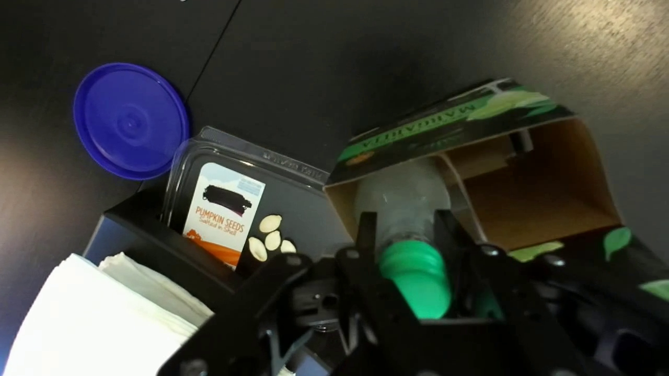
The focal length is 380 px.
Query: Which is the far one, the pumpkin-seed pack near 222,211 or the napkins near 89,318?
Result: the pumpkin-seed pack
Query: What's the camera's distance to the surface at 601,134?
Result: 26.6 cm
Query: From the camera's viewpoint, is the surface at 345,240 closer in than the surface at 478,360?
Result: no
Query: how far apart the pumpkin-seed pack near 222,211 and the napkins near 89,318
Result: 11.5 cm
